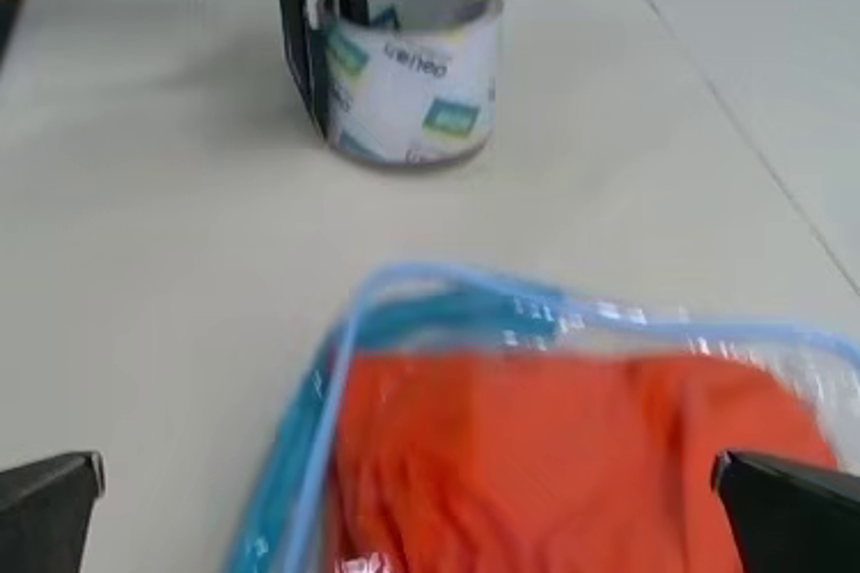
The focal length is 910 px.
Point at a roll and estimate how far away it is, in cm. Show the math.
Pixel: (411, 74)
Opposite edges: (326, 69), (494, 69)
Span in the image = 494 - 326 = 168 px
Real span ≈ 7.6 cm
Depth = focal length × real span / span in the image = 910 × 7.6 / 168 = 41.2 cm
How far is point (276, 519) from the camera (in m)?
0.261
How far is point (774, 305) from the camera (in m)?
0.382
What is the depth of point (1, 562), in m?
0.074
